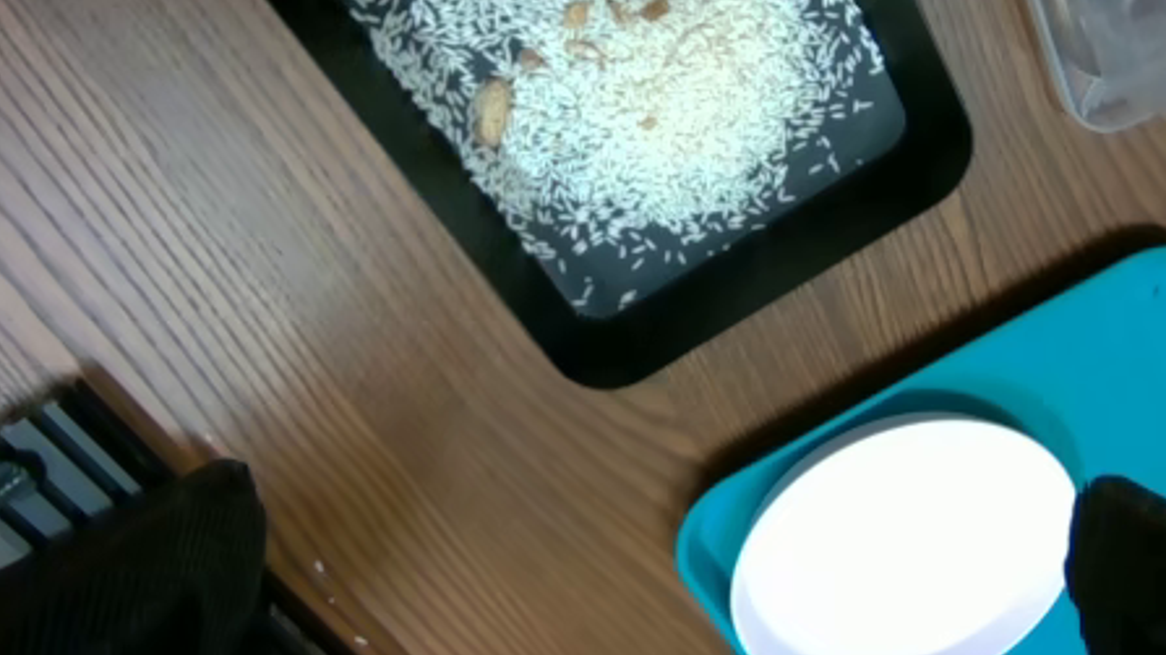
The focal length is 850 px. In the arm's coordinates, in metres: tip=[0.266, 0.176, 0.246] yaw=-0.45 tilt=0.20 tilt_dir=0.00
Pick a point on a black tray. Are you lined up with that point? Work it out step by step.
Black tray: pixel (611, 350)
Spot straight below the gripper: (554, 63)
Gap right in the image: about 0.020 m
Gap up in the image: about -0.126 m
Image right, in the arm's axes = (cos(yaw), sin(yaw)) = (cos(-0.45), sin(-0.45)) = (0.900, -0.435)
Image up, in the arm's axes = (-sin(yaw), cos(yaw)) = (0.435, 0.900)
Move = gap right * image right + gap up * image up = 0.020 * (0.900, -0.435) + (-0.126) * (0.435, 0.900) = (-0.037, -0.122) m
Goal = tip + move = (0.266, 0.176) + (-0.037, -0.122) = (0.229, 0.054) m
Distance to move = sqrt((-0.037)^2 + (-0.122)^2) = 0.127 m
Lined up (within 0.02 m)? 0.127 >= 0.02, so no
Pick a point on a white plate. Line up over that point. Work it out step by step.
White plate: pixel (896, 583)
Spot straight below the gripper: (554, 63)
Gap right in the image: about 0.172 m
Gap up in the image: about -0.287 m
Image right, in the arm's axes = (cos(yaw), sin(yaw)) = (cos(-0.45), sin(-0.45)) = (0.900, -0.435)
Image up, in the arm's axes = (-sin(yaw), cos(yaw)) = (0.435, 0.900)
Move = gap right * image right + gap up * image up = 0.172 * (0.900, -0.435) + (-0.287) * (0.435, 0.900) = (0.030, -0.333) m
Goal = tip + move = (0.266, 0.176) + (0.030, -0.333) = (0.296, -0.157) m
Distance to move = sqrt(0.030^2 + (-0.333)^2) = 0.334 m
Lined up before the move (within 0.02 m)? 0.334 >= 0.02, so no
